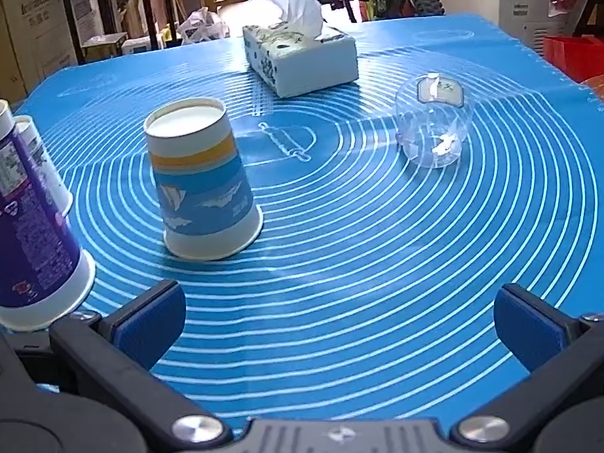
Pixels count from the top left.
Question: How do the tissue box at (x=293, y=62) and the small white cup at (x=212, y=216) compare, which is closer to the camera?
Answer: That would be the small white cup.

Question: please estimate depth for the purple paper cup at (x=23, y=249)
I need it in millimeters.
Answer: It's roughly 229 millimeters from the lens.

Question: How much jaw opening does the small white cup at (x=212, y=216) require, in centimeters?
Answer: Looks like 5.5 centimeters.

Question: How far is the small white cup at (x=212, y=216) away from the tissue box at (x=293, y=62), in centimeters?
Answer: The distance is about 23.5 centimeters.

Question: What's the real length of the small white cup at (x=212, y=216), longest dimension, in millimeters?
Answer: 102 millimeters, roughly.

